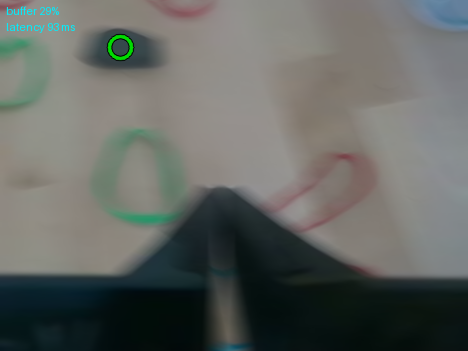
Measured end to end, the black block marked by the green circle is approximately 5.1 centimeters.
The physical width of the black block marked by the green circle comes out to 2.8 centimeters.
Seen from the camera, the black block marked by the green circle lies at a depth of 25.1 centimeters.
